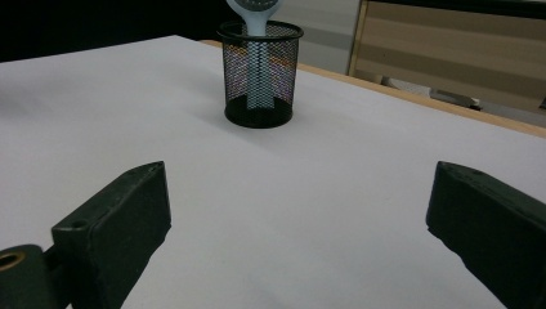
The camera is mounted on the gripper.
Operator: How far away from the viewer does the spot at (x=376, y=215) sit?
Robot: That's 21.1 centimetres.
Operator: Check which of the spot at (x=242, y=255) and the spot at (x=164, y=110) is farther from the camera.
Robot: The spot at (x=164, y=110) is the farther one.
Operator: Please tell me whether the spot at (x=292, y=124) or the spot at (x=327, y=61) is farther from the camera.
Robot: The spot at (x=327, y=61) is further away.
